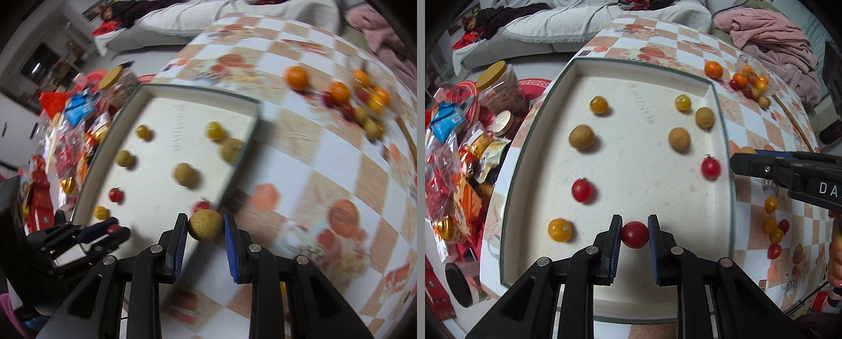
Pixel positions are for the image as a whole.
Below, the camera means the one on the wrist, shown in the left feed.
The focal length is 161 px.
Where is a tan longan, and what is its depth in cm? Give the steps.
Position in the image: (205, 225)
Edge pixels: (205, 209), (205, 242)
Apparent span = 242 - 209 = 33 px
Real span ≈ 2.4 cm
Distance = focal length · real span / apparent span = 161 · 2.4 / 33 = 11.7 cm
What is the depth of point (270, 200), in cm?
16.0
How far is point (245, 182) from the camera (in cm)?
17.3
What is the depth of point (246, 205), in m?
0.166
